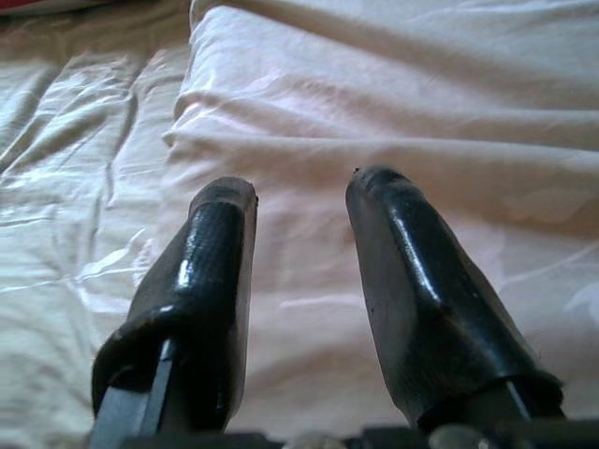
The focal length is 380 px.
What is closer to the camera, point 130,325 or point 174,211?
point 130,325

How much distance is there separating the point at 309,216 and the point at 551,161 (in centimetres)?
11.3

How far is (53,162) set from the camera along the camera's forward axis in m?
0.457

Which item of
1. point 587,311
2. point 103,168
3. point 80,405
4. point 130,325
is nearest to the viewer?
point 130,325

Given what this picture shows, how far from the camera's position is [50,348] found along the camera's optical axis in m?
0.311

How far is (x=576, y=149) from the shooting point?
172 millimetres

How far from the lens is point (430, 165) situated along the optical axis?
181 millimetres

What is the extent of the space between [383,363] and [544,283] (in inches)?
4.25

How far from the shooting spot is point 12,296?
35.0 cm

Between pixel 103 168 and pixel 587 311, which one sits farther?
pixel 103 168

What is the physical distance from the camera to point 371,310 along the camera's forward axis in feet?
0.280

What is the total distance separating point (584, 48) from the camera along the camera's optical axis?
0.219 meters

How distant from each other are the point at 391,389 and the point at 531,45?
243 mm

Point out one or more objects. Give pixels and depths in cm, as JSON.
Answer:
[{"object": "pillow cloth", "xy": [421, 83], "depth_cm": 22.5}]

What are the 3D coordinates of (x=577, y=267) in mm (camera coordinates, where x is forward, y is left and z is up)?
(149, -112, -18)

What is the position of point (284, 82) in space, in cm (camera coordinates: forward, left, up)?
(25.3, 1.0, 9.6)

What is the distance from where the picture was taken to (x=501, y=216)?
167 millimetres

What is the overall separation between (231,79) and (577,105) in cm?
21.3
